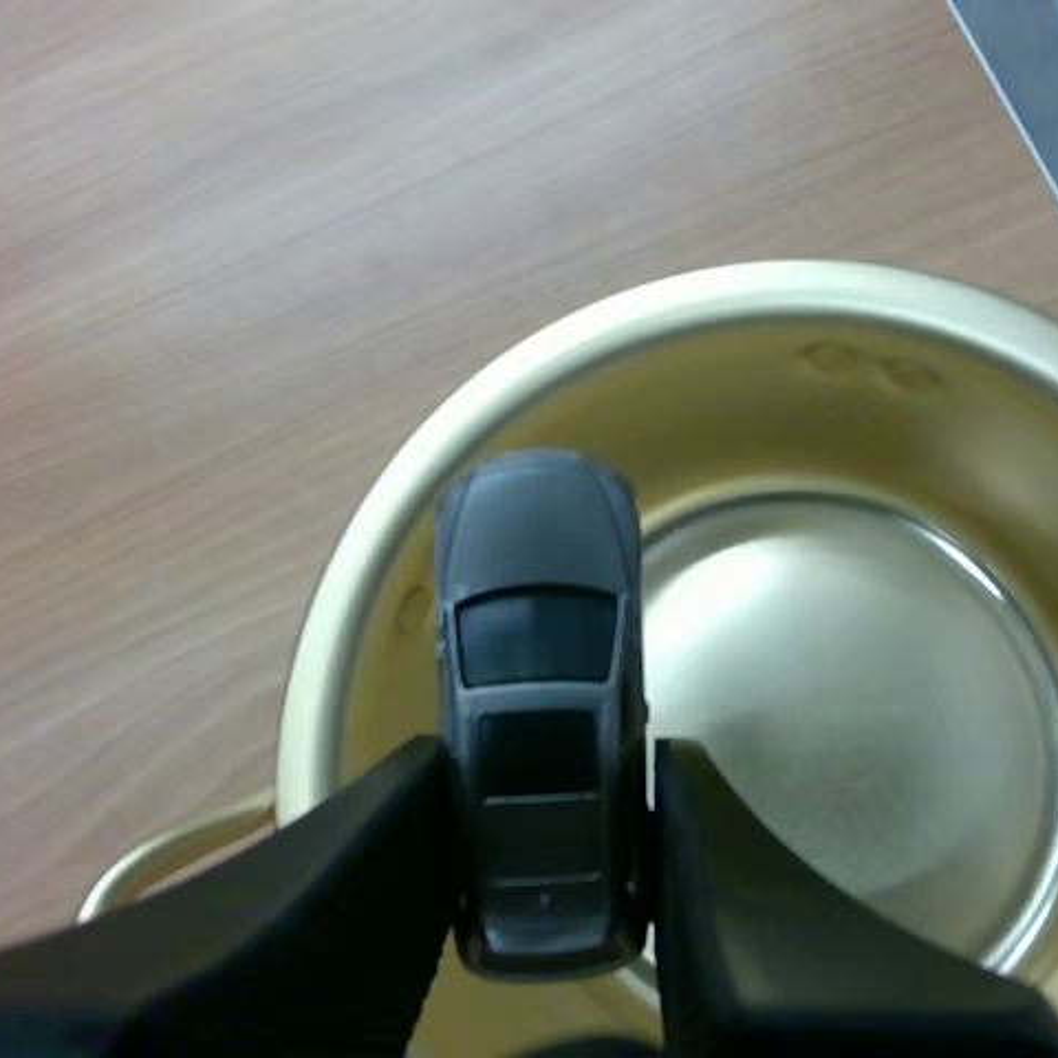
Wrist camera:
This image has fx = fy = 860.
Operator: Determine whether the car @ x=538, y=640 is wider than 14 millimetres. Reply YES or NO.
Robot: YES.
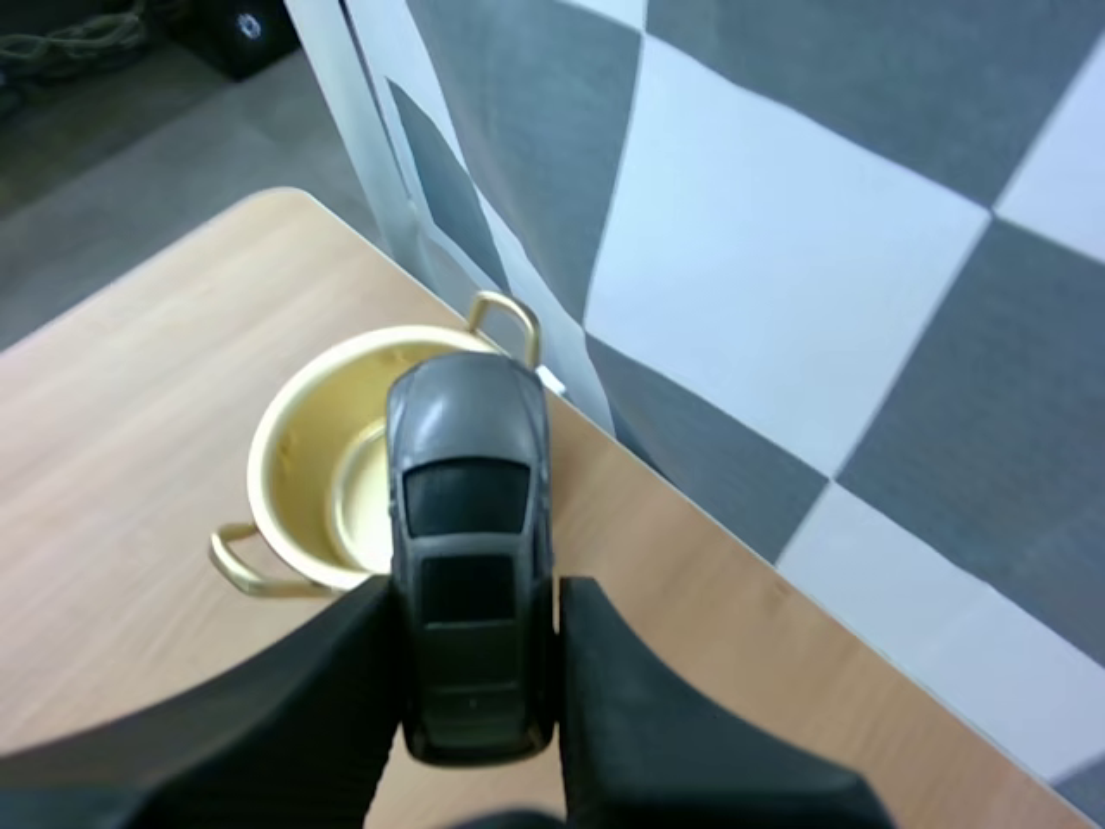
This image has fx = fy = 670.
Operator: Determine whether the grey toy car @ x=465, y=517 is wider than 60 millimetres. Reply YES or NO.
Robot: NO.
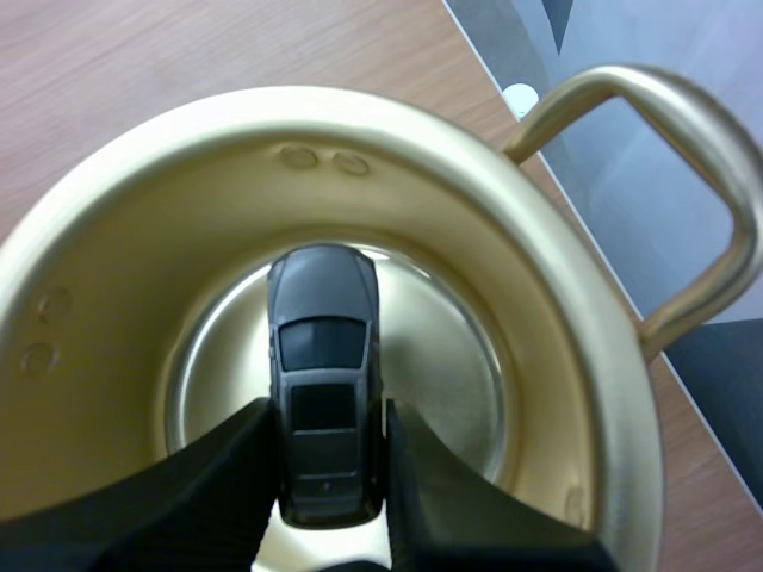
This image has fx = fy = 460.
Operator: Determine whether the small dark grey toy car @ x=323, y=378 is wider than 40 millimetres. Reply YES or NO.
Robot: NO.
